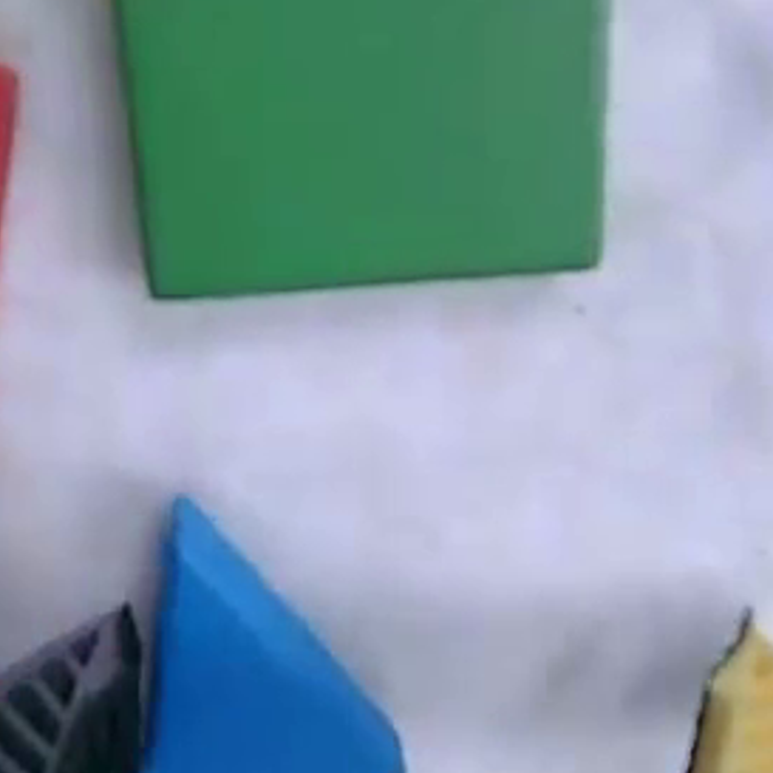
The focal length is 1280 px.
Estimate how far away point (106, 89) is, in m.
0.105
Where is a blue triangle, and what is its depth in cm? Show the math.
Position in the image: (242, 726)
Opposite edges: (148, 719), (401, 746)
Size in the image = sqrt((401 - 148)^2 + (746 - 719)^2) = 254 px
True size: about 2.3 cm
Distance from the camera = focal length * true size / size in the image = 1280 * 2.3 / 254 = 11.6 cm
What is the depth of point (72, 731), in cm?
10.4
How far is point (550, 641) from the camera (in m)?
0.122
